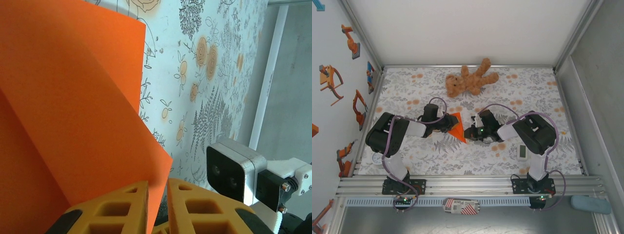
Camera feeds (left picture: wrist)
From this vantage point, how far off is the sheet seen at (x=74, y=97)?
Answer: 6.7 centimetres
The sheet seen at (x=74, y=97) to the spot at pixel (x=237, y=8), how far?
Answer: 29.6 centimetres
I'd like to know the distance between the spot at pixel (x=68, y=171) and the spot at pixel (x=277, y=193).
Answer: 13.2 centimetres
